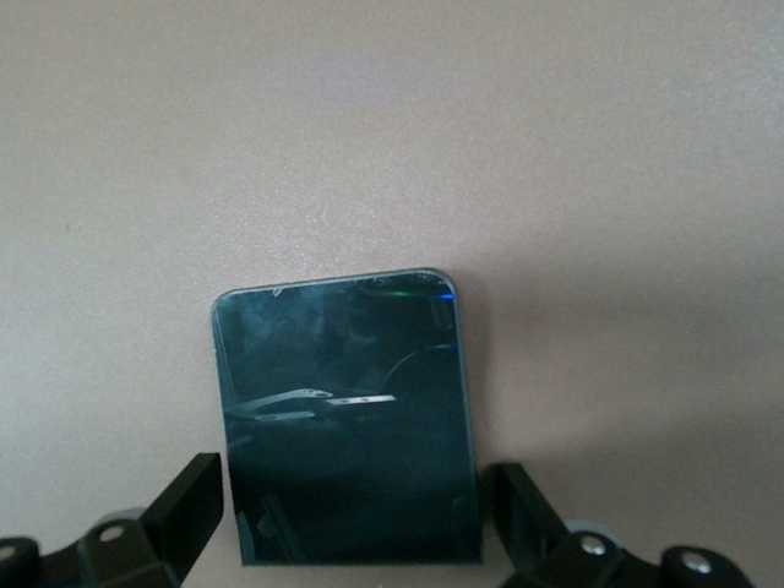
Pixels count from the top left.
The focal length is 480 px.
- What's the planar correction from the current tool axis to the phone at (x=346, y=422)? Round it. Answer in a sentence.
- The gripper is lined up with the phone at (x=346, y=422) once it moves 0 centimetres to the left and 3 centimetres up.
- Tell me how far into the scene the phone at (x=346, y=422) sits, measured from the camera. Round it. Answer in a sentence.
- The depth of the phone at (x=346, y=422) is 13 centimetres.
